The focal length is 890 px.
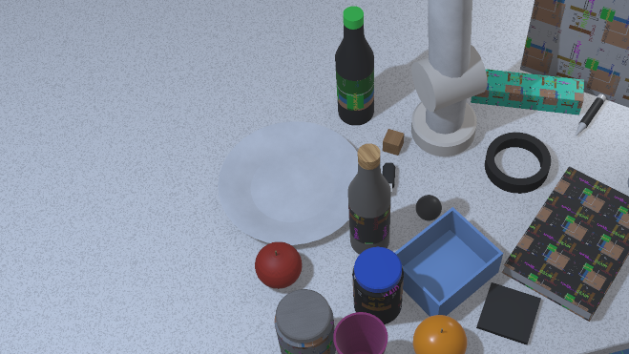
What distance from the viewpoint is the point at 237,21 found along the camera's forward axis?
5.294 feet

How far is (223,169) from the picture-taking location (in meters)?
1.414

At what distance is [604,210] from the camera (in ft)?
4.353

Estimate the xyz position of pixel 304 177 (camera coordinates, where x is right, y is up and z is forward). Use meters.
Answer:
(-0.017, 0.000, 1.416)

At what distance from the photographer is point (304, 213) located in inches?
54.27

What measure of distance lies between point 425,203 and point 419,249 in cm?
7.1

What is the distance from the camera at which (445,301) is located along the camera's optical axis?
4.011 feet

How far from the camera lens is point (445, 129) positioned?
1.397m

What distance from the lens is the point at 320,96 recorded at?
1.508 m

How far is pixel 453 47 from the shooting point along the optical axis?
4.111 feet

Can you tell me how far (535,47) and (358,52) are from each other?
0.321m

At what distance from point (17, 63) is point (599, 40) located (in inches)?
38.90

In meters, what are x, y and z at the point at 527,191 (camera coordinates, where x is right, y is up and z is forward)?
(0.331, -0.022, 1.377)

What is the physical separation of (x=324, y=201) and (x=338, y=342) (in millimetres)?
281

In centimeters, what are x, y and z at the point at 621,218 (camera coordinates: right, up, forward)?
(46.0, -6.1, 131.8)

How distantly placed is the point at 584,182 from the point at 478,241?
0.205 m

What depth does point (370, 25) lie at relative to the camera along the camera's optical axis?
5.220 feet
